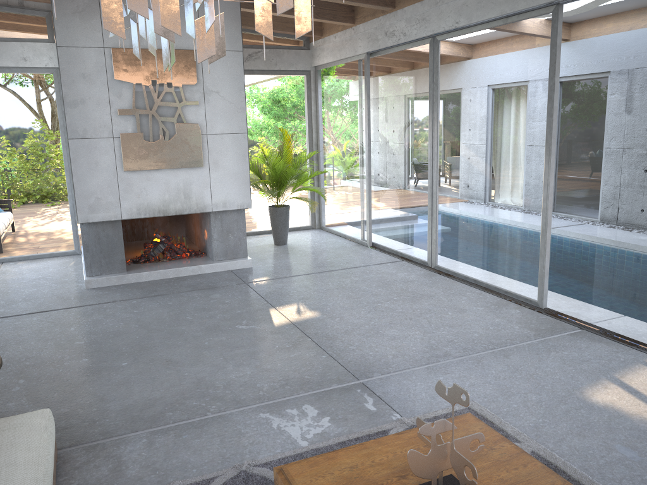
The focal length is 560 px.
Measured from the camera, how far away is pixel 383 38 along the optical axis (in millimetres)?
7170

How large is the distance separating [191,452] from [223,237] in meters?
4.27

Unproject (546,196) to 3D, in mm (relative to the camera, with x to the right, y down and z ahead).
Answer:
(2043, -420, 5140)

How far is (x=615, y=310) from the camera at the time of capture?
5.43 metres

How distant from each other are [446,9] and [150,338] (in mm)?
4474

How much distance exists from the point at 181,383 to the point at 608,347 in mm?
3280

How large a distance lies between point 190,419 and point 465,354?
2.13m

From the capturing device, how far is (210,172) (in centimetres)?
684

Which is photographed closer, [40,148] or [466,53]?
[466,53]

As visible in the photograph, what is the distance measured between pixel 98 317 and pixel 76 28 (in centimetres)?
311

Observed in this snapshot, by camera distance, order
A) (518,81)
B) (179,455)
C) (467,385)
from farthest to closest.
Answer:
(518,81) → (467,385) → (179,455)

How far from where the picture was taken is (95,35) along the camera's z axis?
19.9ft

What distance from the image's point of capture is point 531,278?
5.44 metres

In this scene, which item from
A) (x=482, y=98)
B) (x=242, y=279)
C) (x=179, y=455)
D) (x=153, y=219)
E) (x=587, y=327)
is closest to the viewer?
(x=179, y=455)

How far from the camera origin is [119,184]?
6.45 meters

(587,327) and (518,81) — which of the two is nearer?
(587,327)

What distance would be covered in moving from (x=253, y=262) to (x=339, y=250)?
4.32 feet

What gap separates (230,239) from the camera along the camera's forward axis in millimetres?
7234

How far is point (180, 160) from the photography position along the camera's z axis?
664 centimetres

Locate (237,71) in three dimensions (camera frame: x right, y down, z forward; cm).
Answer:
(-104, -206, 676)

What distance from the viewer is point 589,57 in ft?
30.7

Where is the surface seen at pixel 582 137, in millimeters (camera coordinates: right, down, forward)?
(4505, -1821, 9755)
